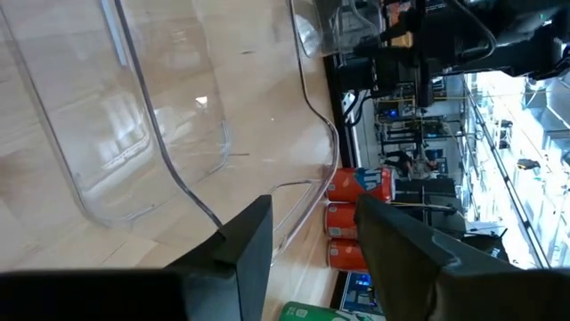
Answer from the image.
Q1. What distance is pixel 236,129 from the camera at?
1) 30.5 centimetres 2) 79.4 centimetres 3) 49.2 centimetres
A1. 1

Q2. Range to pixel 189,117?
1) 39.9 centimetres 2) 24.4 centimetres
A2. 2

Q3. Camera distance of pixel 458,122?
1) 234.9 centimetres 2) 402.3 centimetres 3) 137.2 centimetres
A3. 2

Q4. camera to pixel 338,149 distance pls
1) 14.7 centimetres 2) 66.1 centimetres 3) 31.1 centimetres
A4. 2

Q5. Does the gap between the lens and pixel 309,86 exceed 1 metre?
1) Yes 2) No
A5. 2

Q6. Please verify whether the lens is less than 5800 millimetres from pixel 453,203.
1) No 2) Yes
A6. 2

